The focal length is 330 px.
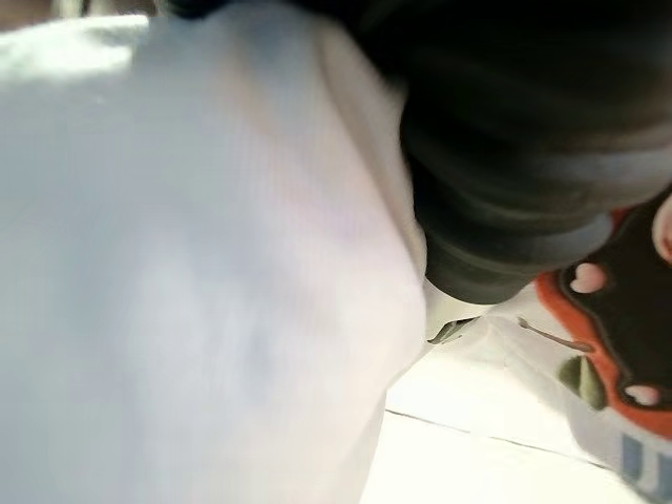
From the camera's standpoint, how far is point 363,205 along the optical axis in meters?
0.061

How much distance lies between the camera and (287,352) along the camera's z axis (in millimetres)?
65

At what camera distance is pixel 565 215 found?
0.234 feet

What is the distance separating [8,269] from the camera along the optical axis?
0.043 metres

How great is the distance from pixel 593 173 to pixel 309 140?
0.062 metres

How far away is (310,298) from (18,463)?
0.051m

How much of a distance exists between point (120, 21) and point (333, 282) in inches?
2.50

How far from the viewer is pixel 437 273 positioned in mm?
80

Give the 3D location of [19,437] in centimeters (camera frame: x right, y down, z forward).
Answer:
(-4.8, 2.4, 4.7)

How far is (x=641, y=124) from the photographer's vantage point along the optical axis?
0.220ft

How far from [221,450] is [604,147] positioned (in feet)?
0.325

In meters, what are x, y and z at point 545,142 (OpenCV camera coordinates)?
(0.039, -0.025, 0.064)

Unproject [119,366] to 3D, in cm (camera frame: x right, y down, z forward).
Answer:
(-3.6, 1.5, 5.3)

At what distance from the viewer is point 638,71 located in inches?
1.56

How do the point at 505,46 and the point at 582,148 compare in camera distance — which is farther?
the point at 582,148

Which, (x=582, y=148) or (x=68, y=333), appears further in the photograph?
(x=582, y=148)

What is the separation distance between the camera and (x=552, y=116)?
0.061 meters

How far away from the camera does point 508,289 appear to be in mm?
81

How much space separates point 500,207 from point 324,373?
0.051m

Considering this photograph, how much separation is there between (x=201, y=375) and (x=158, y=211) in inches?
1.14

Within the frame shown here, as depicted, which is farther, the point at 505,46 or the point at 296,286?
the point at 296,286
